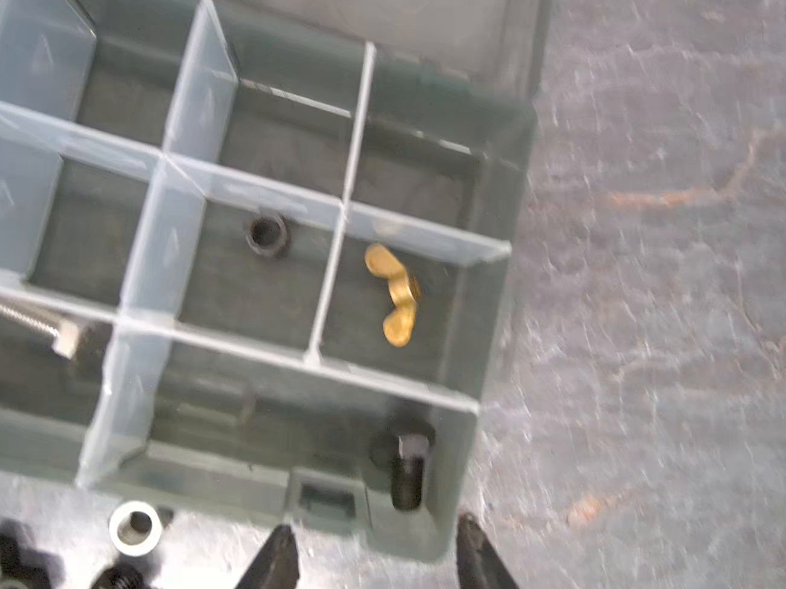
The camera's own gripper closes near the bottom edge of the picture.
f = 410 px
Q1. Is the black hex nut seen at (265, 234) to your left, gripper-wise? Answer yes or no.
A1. Yes

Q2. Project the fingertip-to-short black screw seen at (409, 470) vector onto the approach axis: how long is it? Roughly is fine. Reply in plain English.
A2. About 9 centimetres, forward only.

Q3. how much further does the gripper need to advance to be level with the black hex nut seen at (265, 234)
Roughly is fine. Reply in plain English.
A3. 14 centimetres from the fingertips.

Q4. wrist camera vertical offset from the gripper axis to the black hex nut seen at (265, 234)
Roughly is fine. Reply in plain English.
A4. About 3 centimetres up.

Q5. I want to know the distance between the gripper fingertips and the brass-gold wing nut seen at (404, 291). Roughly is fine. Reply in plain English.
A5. It's 13 centimetres.

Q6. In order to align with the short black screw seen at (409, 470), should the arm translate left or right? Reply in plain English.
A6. Right.

